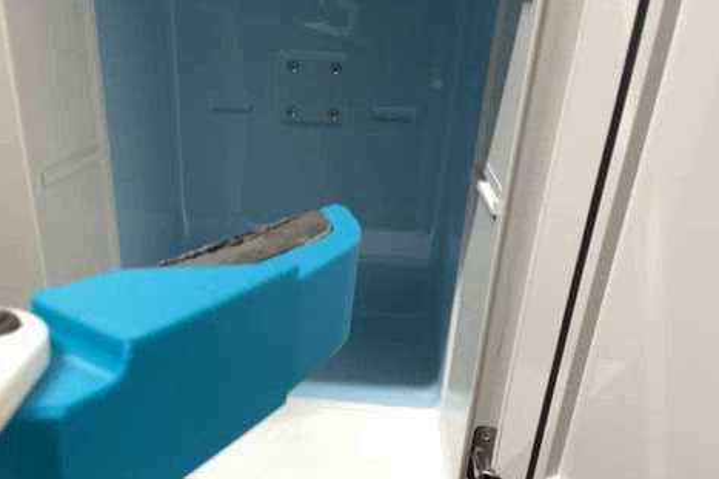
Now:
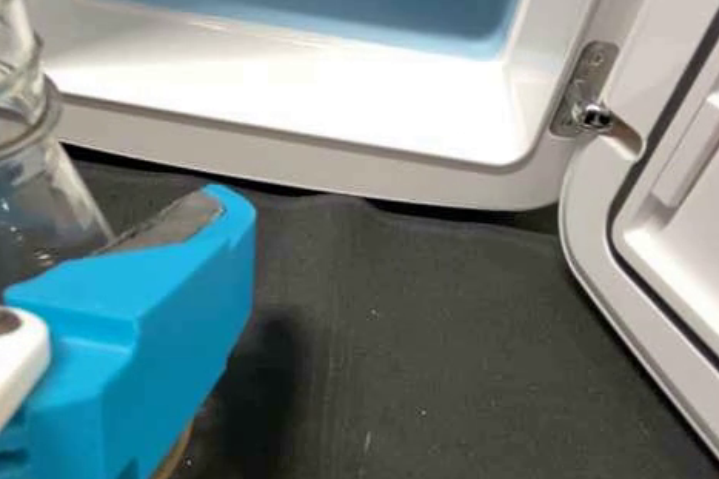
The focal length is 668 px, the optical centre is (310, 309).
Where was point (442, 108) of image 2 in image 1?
[397, 453]
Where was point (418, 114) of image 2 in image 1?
[378, 461]
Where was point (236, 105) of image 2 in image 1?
[248, 468]
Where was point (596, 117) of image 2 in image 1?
[490, 478]
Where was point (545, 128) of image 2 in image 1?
[464, 476]
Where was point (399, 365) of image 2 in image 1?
out of view
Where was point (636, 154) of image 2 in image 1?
out of view
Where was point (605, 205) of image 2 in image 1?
out of view
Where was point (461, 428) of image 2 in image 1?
out of view
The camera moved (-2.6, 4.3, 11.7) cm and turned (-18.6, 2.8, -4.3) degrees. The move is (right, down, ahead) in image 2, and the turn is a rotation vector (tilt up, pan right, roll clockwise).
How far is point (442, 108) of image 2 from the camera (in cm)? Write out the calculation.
In image 1: (397, 453)
Lens distortion: small
Without the rotation = (397, 453) rotated by (18.6, -2.8, 4.3) degrees = (360, 238)
Disparity in y = 238 - 108 = 130 px
Pixels from centre = 238 - 309 = -71 px
Depth = (focal length * move down - pixels from centre * move ahead) / disparity = (668 * 4.3 - (-71) * 11.7) / 130 = (2872.4 - (-830.7)) / 130 = 3703.1 / 130 = 28.5 cm
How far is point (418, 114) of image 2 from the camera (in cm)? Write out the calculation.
In image 1: (378, 461)
Lens distortion: small
Without the rotation = (378, 461) rotated by (18.6, -2.8, 4.3) degrees = (341, 245)
Disparity in y = 245 - 114 = 131 px
Pixels from centre = 245 - 309 = -64 px
Depth = (focal length * move down - pixels from centre * move ahead) / disparity = (668 * 4.3 - (-64) * 11.7) / 131 = (2872.4 - (-748.8)) / 131 = 3621.2 / 131 = 27.6 cm
